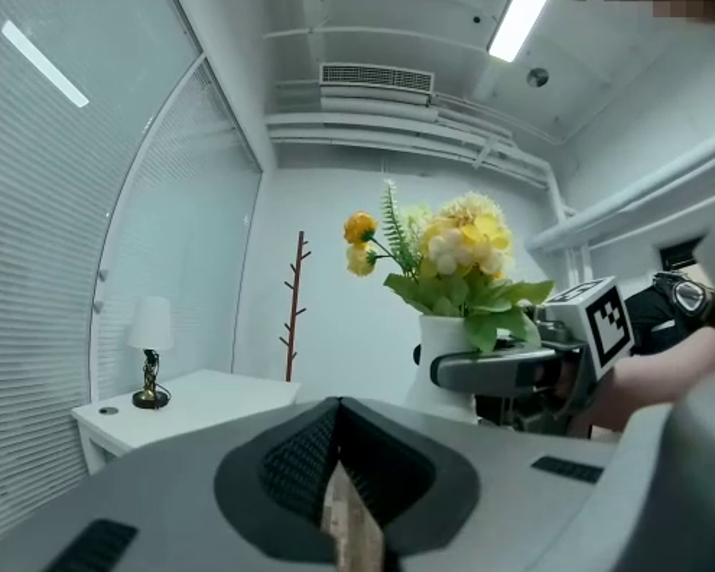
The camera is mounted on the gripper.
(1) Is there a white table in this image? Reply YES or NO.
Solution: YES
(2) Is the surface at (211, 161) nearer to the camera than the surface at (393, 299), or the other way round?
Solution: the surface at (211, 161)
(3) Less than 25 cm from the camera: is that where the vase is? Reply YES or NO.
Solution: YES
